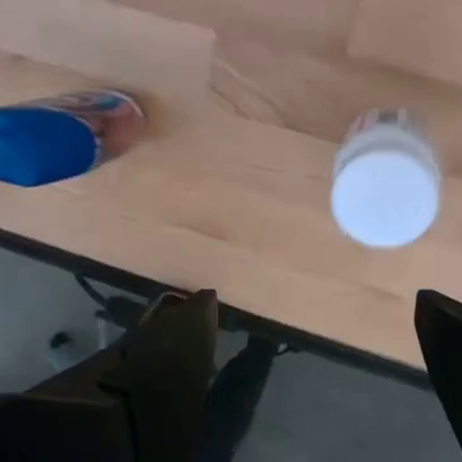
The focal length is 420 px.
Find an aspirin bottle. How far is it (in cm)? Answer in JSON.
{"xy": [386, 196], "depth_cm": 17.2}
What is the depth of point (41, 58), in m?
0.280
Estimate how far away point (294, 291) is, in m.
0.314
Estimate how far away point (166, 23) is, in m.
0.252
